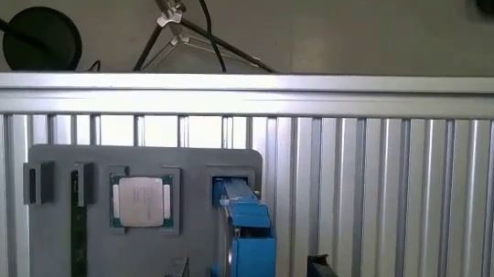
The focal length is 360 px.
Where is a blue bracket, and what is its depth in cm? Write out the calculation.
Pixel: (252, 250)
Edge pixels: (232, 238), (273, 229)
Size in pixels = sqrt((273 - 232)^2 + (238 - 229)^2) = 42 px
Real size: about 2.1 cm
Depth = focal length * real size / size in pixels = 360 * 2.1 / 42 = 18.0 cm
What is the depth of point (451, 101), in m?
0.323
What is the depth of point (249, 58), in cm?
107.1
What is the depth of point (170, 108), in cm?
32.3
